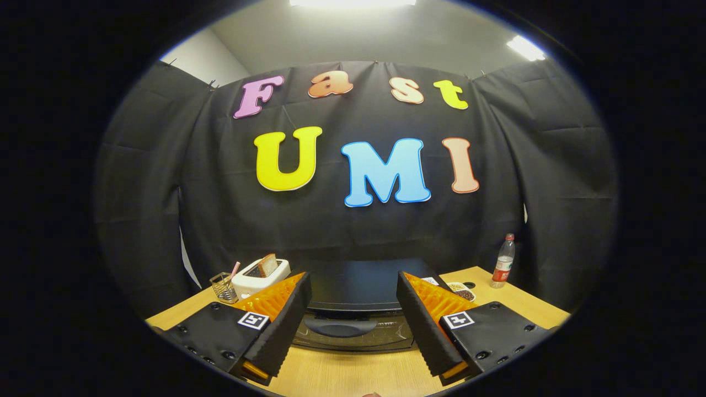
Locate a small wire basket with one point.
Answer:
[224,286]

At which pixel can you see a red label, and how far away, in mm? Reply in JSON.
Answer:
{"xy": [500, 275], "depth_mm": 403}

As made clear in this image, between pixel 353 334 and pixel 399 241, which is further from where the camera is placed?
pixel 399 241

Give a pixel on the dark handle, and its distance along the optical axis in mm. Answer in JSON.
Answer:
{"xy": [337, 329], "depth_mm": 185}

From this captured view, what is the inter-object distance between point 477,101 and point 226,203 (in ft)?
5.121

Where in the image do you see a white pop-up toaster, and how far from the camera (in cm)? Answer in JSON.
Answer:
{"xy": [260, 277], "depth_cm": 38.8}

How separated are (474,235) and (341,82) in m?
1.115

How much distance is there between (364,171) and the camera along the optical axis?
2.309 feet

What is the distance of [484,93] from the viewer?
0.720 meters

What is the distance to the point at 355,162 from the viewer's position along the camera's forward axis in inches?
27.78

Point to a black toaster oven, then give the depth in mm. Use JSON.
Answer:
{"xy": [353, 291], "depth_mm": 275}

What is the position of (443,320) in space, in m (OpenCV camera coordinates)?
(0.041, 0.063, 0.063)

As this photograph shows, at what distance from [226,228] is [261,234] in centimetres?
18.8

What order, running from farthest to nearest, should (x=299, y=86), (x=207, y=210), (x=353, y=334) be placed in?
(x=299, y=86) > (x=207, y=210) > (x=353, y=334)

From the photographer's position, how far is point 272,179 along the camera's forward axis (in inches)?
26.97

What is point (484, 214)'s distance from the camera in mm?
715

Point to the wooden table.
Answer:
(353,375)

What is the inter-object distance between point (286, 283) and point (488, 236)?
912mm

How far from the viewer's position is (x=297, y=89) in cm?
73.7

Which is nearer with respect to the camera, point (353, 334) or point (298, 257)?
point (353, 334)

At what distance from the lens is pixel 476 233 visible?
2.340 ft

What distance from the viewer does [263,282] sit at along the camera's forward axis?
1.118 feet

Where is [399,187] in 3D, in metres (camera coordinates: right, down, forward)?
(0.167, -0.085, 0.705)
